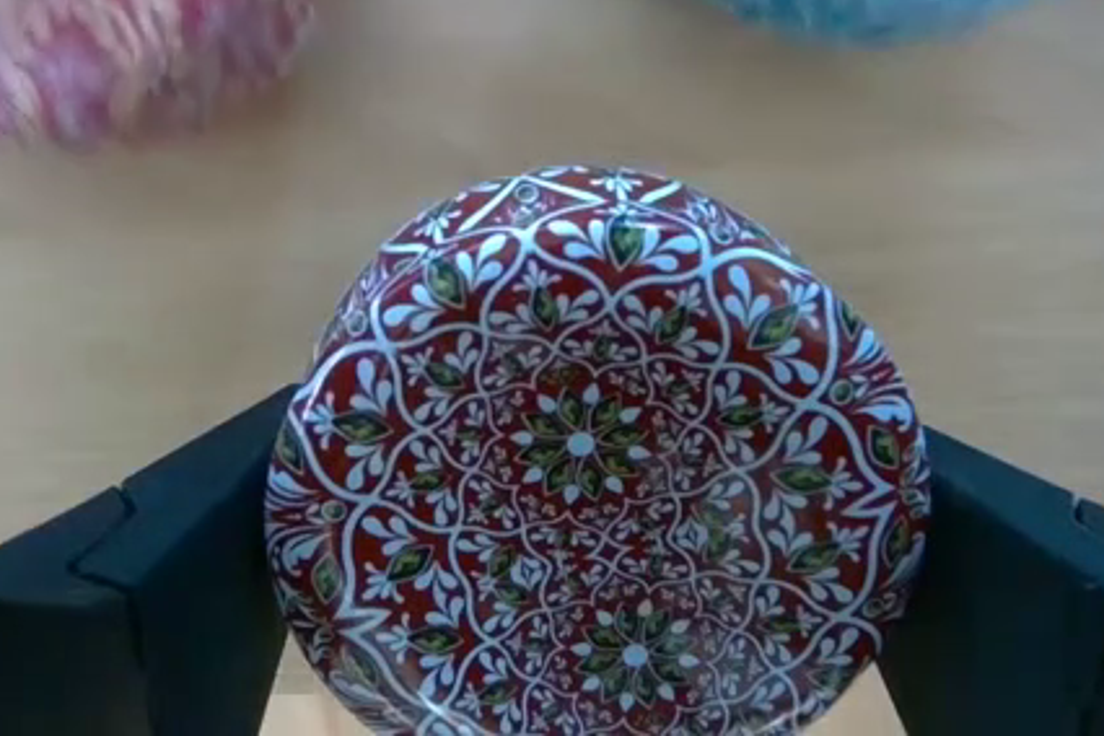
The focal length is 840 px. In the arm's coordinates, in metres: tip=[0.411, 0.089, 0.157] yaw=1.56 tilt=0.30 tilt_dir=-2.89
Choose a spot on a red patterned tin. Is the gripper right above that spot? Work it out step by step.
Red patterned tin: at (597, 454)
Spot straight below the gripper: (564, 423)
Offset right in the image ≈ 0.003 m
Offset up in the image ≈ 0.005 m, after correcting for the viewing angle (in raw pixels, the point is below the landing spot)
Image right, in the arm's axes = (cos(yaw), sin(yaw)) = (cos(1.56), sin(1.56)) = (0.011, 1.000)
Image up, in the arm's axes = (-sin(yaw), cos(yaw)) = (-1.000, 0.011)
Move = offset right · image right + offset up · image up = 0.003 · (0.011, 1.000) + 0.005 · (-1.000, 0.011) = (-0.005, 0.003) m
Goal = tip + move = (0.411, 0.089) + (-0.005, 0.003) = (0.406, 0.092) m
Distance to move = √((-0.005)² + 0.003²) = 0.006 m
Lined up (within 0.02 m)? 0.006 < 0.02, so yes
